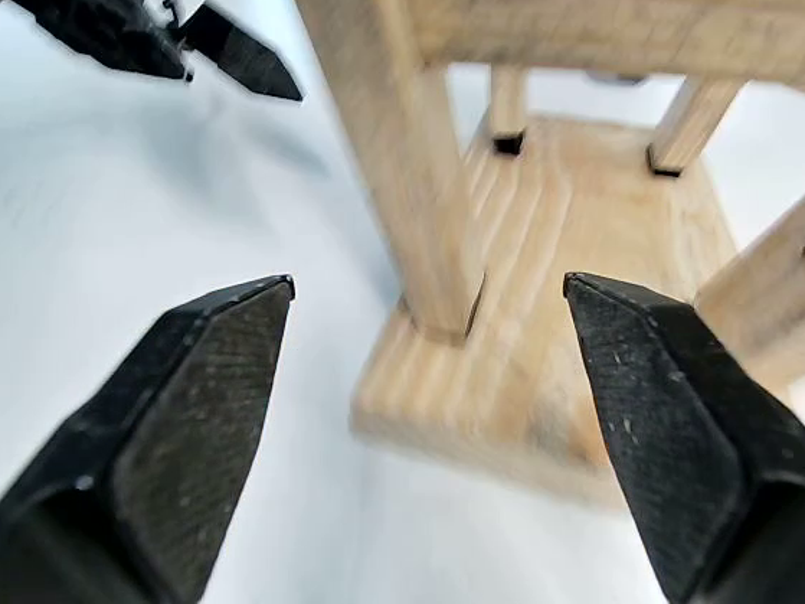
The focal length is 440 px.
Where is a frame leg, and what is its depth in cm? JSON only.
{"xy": [703, 100], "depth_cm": 21.5}
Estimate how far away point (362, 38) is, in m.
0.083
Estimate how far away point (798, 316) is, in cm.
10.1
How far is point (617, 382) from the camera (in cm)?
7.6
